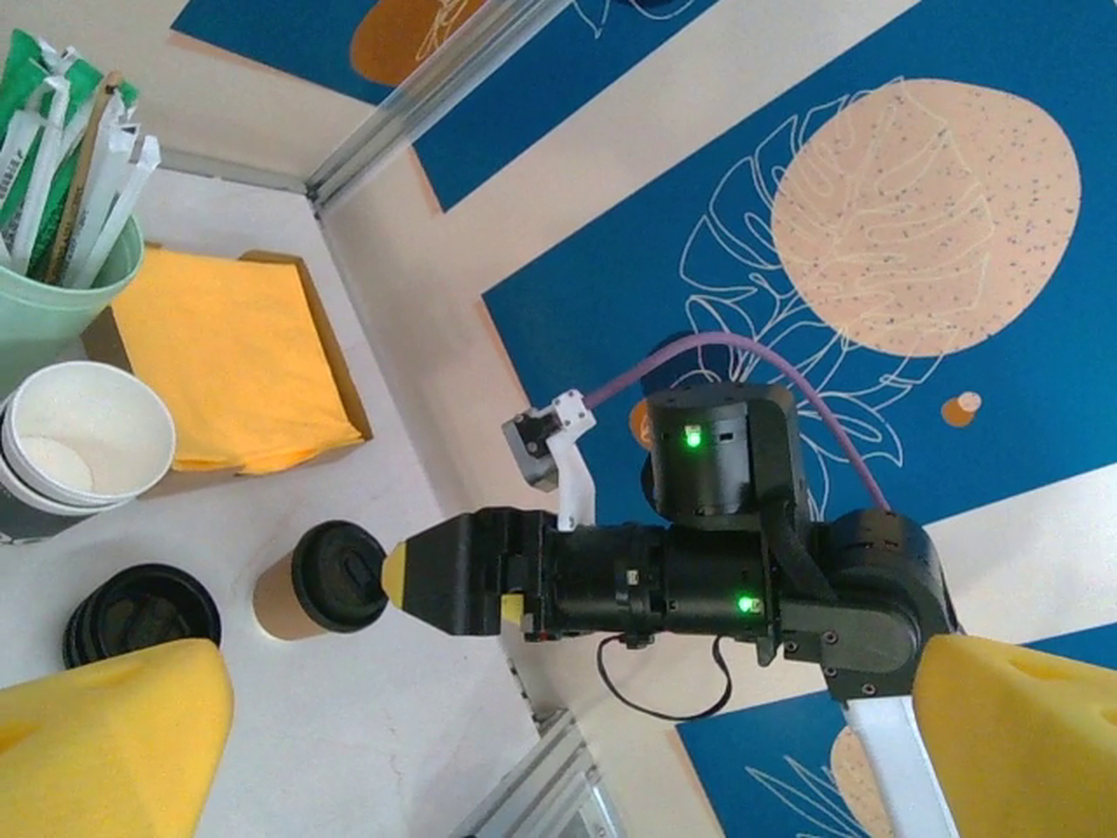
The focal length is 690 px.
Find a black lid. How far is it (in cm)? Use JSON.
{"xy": [339, 559], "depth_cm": 53.0}
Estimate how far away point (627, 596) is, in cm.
34.0
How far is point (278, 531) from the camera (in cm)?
61.8
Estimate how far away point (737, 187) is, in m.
0.668
